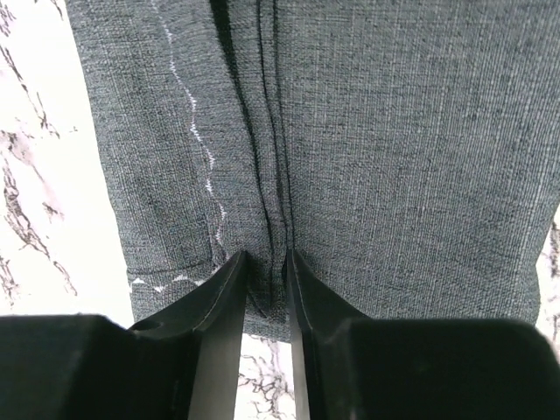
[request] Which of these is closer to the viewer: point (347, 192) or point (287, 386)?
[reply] Point (287, 386).
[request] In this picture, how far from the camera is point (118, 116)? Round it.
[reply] Approximately 13 cm.
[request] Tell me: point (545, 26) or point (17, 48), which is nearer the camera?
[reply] Point (545, 26).
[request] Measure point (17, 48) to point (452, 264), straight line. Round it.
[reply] Approximately 20 cm.
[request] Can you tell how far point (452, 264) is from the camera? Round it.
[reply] Approximately 14 cm.
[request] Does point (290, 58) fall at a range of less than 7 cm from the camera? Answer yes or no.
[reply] No.
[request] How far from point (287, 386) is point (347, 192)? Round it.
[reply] Approximately 9 cm.
